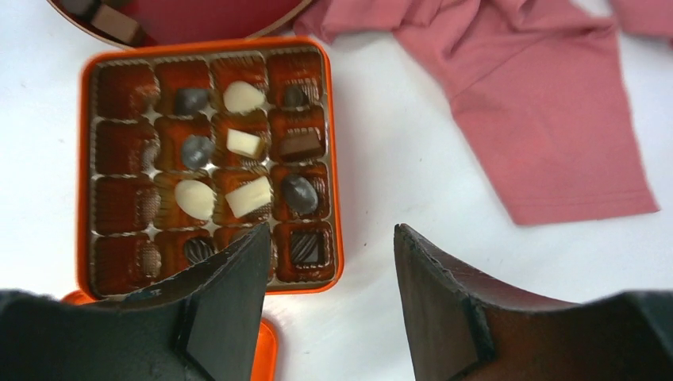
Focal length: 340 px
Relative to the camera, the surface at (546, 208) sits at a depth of 287 mm.
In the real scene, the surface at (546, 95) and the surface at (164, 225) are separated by 335 mm, point to point.
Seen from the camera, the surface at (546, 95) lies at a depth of 299 mm.
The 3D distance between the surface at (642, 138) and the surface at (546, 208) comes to 110 mm.
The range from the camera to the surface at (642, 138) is 298 mm.
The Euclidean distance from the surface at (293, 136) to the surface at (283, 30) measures 97 mm.
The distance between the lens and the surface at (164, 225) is 258 mm.
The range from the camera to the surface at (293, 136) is 280 mm.
